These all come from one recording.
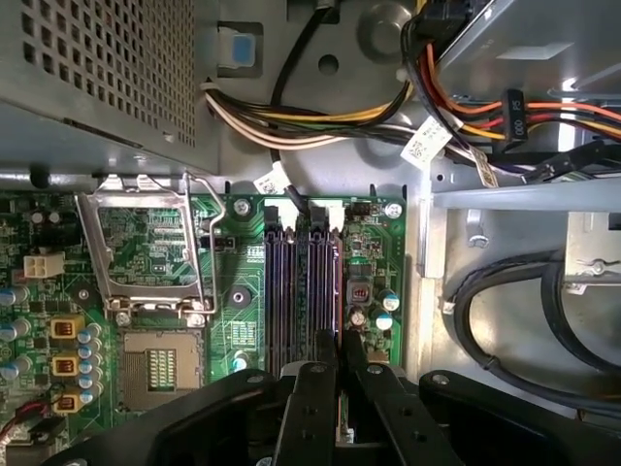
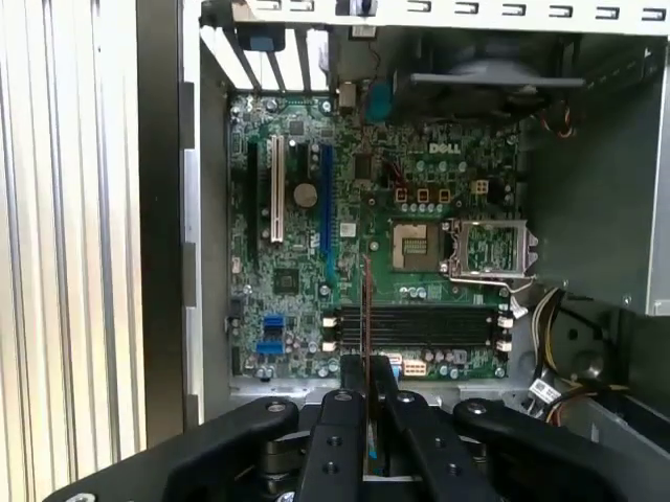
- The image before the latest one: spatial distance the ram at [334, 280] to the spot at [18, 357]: 0.157 meters
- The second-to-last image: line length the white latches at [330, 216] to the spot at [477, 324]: 0.108 meters
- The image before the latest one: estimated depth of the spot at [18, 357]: 0.184 meters
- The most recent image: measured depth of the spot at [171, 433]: 0.203 meters
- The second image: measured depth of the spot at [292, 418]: 0.106 meters
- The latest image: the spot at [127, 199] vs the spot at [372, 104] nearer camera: The spot at [372, 104]
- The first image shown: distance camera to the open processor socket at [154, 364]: 0.186 meters
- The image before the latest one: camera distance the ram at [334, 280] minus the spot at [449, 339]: -0.033 meters
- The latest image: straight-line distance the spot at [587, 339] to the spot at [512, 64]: 0.281 meters
